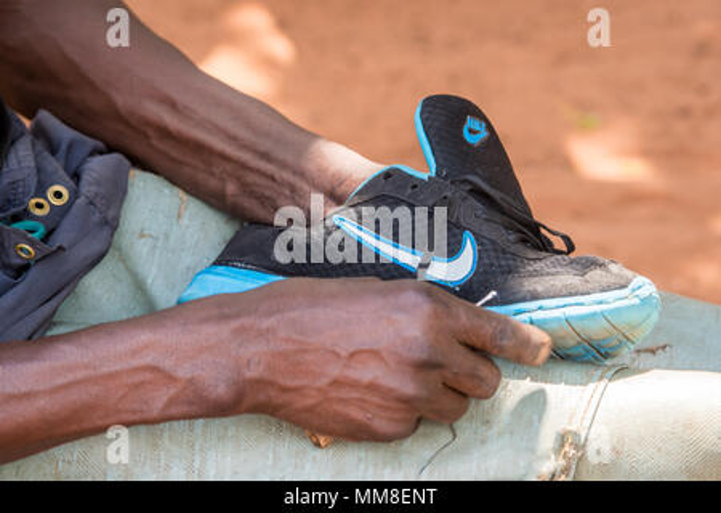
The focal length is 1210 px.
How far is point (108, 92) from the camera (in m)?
0.83
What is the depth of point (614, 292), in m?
0.69
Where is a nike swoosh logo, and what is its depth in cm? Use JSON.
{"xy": [414, 257], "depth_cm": 73.7}
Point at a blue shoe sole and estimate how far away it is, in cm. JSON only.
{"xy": [553, 315], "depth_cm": 69.5}
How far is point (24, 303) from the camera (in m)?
0.70
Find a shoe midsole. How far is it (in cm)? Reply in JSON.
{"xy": [258, 279], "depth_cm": 74.4}
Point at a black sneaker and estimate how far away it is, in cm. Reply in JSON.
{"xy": [473, 246], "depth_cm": 73.6}
